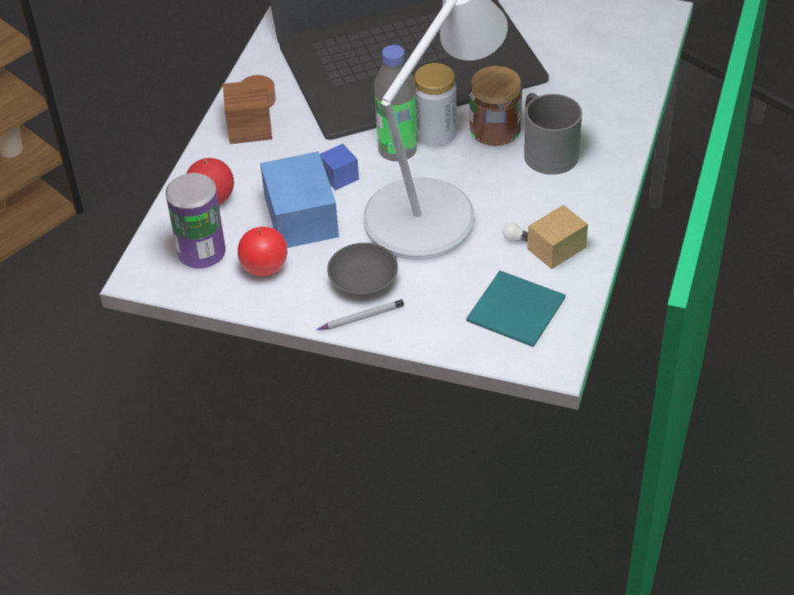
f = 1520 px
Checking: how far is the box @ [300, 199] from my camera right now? Approximately 2.03 m.
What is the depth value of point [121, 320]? Approximately 3.16 m.
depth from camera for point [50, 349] Approximately 3.11 m.
